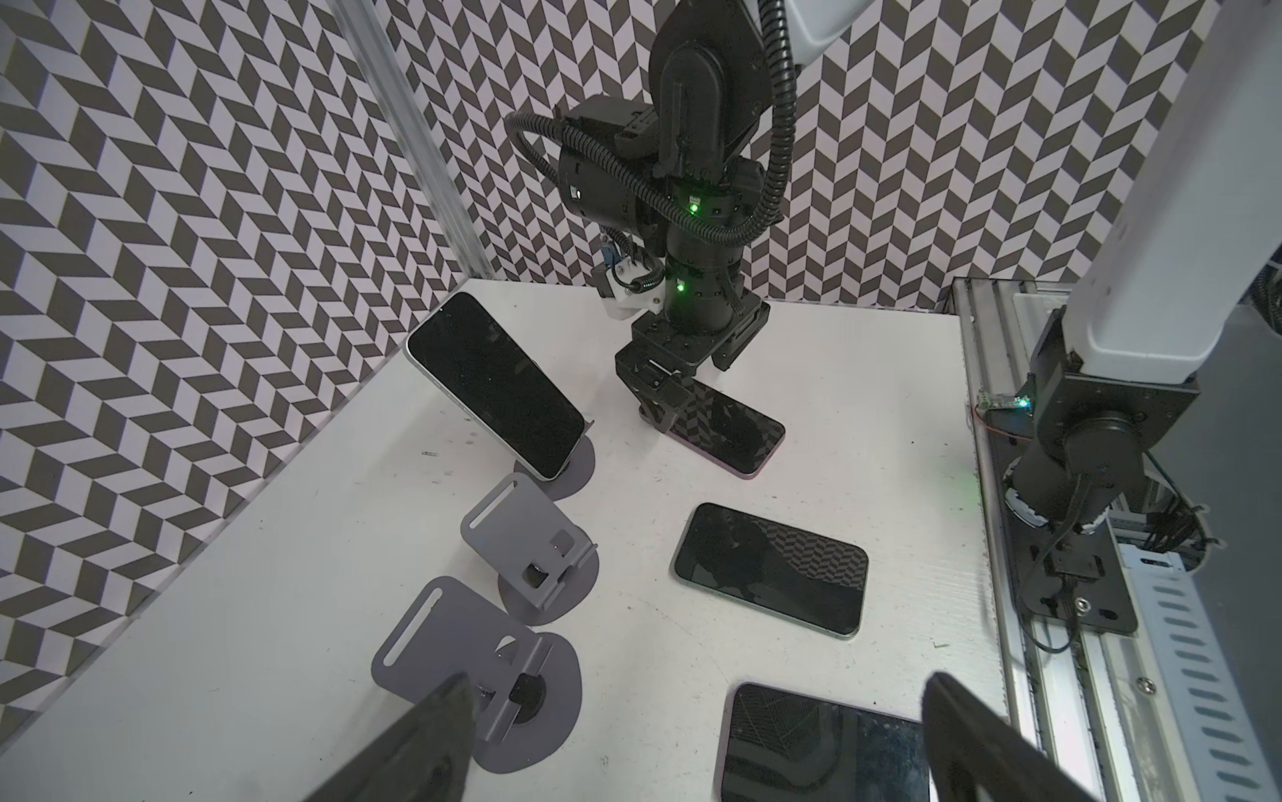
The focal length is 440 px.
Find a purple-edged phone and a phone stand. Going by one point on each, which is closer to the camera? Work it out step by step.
Purple-edged phone: pixel (718, 424), depth ≈ 44.9 cm
Phone stand: pixel (456, 633), depth ≈ 26.0 cm
Depths: 26.0 < 44.9
Closer: phone stand
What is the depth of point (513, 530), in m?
0.320
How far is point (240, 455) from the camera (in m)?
0.484
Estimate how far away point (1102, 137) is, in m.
0.438
